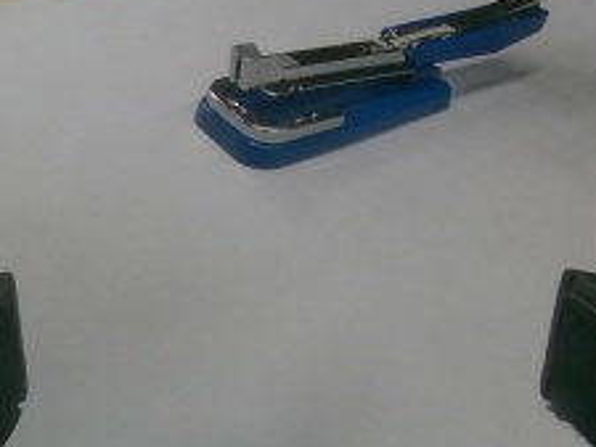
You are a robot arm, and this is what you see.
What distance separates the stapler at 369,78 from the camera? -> Approx. 0.283 m
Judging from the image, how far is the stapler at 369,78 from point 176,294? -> Approx. 0.152 m
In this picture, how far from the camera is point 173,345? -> Approx. 0.170 m
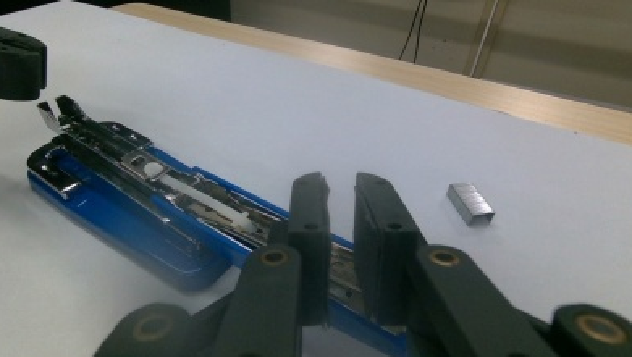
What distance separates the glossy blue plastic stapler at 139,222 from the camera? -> Approx. 0.157 m
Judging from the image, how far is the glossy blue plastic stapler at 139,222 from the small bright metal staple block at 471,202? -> Approx. 0.161 m
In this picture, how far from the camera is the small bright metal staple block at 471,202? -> Approx. 0.181 m
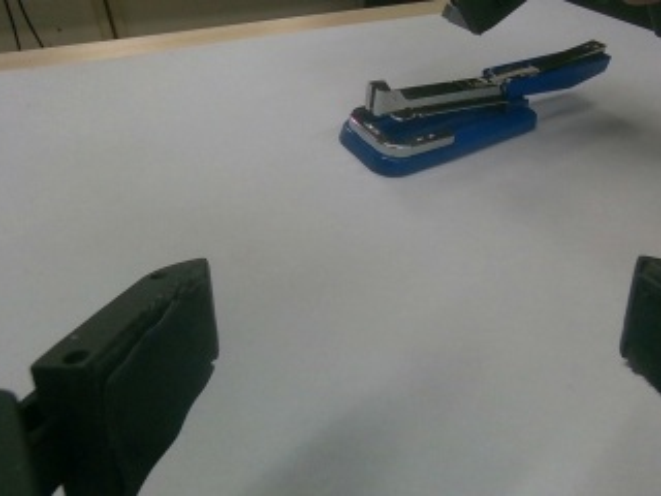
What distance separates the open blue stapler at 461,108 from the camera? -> Approx. 0.265 m
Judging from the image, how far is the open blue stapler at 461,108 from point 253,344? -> Approx. 0.188 m
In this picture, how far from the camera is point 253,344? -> Approx. 0.168 m
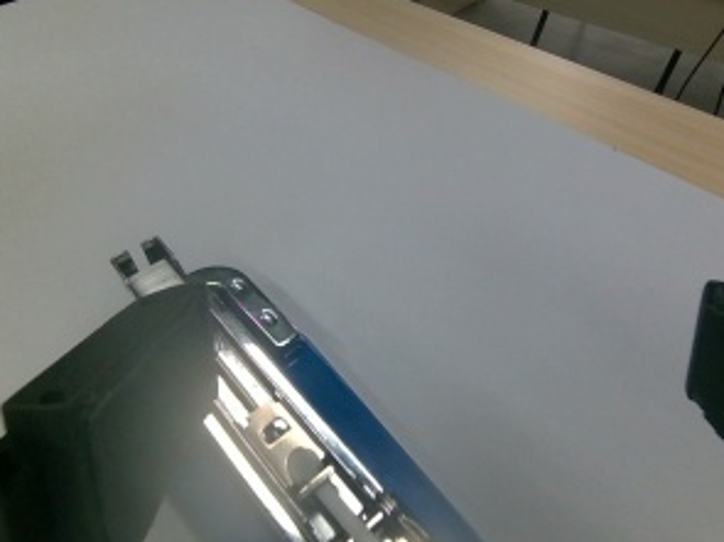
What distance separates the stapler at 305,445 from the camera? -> Approx. 0.126 m
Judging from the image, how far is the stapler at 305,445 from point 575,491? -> Approx. 0.078 m
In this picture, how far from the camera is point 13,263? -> Approx. 0.217 m
